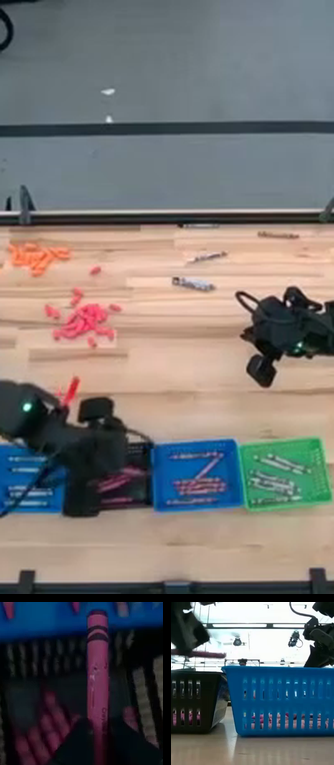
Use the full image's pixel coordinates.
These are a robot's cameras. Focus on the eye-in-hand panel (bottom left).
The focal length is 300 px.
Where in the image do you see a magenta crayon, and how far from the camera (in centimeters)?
(97, 680), 10.5 centimeters

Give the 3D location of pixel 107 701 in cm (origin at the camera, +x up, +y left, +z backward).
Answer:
(-0.6, -0.9, -10.4)

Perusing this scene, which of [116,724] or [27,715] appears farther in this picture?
[27,715]

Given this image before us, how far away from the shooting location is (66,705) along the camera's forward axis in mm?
198

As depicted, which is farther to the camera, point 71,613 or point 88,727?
point 71,613

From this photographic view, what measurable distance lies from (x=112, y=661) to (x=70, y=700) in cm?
3.9

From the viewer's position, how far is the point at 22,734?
0.187m

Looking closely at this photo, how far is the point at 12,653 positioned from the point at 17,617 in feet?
0.162

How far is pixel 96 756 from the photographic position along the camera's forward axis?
0.091 metres

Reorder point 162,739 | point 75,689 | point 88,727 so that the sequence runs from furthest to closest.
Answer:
point 75,689, point 162,739, point 88,727

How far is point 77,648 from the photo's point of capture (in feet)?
0.562

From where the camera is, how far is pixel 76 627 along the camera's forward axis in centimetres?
15.2

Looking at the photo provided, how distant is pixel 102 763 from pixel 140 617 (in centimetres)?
9.2

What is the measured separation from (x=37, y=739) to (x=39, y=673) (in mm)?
43

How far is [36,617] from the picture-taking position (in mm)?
204

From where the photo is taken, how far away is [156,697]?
18.1 centimetres

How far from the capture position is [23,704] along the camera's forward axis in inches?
7.60

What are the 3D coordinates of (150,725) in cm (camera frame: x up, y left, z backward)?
(-2.7, -4.4, -18.8)
